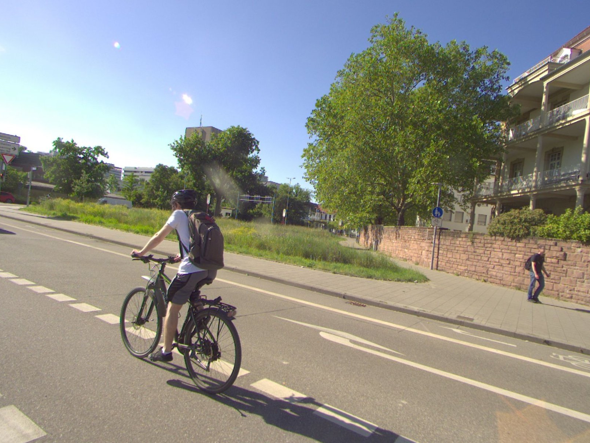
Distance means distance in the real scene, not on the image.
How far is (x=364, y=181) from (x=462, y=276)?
14.7 metres

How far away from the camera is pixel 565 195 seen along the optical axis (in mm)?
26744

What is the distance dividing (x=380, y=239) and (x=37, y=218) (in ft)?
81.0

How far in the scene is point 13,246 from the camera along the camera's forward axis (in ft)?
36.5

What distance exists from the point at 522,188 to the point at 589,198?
26.0ft

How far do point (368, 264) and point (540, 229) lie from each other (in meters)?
7.02

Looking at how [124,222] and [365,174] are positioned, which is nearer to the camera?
[124,222]

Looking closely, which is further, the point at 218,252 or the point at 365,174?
the point at 365,174

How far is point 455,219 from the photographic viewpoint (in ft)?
228

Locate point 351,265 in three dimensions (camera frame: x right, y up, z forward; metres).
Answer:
(2.36, -1.73, 14.85)

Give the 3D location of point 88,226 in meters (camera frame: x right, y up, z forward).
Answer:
(-12.16, -0.27, 21.86)

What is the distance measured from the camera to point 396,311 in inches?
346

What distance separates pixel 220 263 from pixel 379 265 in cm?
1258

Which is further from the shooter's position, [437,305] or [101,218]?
[101,218]

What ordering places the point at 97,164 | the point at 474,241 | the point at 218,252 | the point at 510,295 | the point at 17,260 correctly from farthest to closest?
the point at 97,164, the point at 474,241, the point at 510,295, the point at 17,260, the point at 218,252

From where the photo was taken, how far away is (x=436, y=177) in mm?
26115

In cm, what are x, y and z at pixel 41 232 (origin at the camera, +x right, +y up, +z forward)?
(-1161, -48, 1709)

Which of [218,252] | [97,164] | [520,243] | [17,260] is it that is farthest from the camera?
[97,164]

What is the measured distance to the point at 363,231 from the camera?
43288 mm

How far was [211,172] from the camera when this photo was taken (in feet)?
133

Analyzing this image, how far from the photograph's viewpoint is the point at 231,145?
38.7m

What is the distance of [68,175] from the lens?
6519 centimetres

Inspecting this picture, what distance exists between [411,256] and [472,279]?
234 inches
